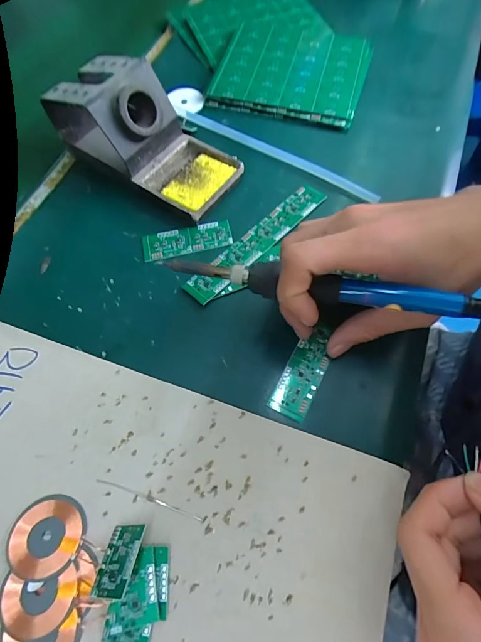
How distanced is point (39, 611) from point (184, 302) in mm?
196

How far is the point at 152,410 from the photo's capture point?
0.234 metres

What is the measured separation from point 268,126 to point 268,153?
0.191 ft

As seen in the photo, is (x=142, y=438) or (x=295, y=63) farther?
(x=295, y=63)

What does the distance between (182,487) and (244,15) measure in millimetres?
497

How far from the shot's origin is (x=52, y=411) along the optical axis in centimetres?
23.7

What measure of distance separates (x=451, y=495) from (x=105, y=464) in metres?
0.193

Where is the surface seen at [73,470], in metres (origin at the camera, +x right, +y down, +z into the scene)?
(-0.104, 0.094, 0.221)

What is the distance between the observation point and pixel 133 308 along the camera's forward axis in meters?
0.267

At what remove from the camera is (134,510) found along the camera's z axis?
21.0 cm

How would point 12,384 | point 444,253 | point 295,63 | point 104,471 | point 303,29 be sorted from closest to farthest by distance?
point 444,253 < point 104,471 < point 12,384 < point 295,63 < point 303,29

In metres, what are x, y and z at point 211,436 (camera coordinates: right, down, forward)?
(-0.018, 0.074, 0.226)

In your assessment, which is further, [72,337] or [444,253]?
[72,337]

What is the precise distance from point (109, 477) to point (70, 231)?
19.9 cm

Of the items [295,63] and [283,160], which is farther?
[295,63]

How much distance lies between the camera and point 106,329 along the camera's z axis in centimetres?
26.1

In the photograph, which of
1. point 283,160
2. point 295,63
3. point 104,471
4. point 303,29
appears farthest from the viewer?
point 303,29

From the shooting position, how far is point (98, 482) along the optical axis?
0.713ft

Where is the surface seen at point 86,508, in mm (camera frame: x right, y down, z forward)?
(-92, 112, 211)

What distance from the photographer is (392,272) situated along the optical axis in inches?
7.37

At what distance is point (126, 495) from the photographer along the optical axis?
21.4cm

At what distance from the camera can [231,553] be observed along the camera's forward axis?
20.0cm

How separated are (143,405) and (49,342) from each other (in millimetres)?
87
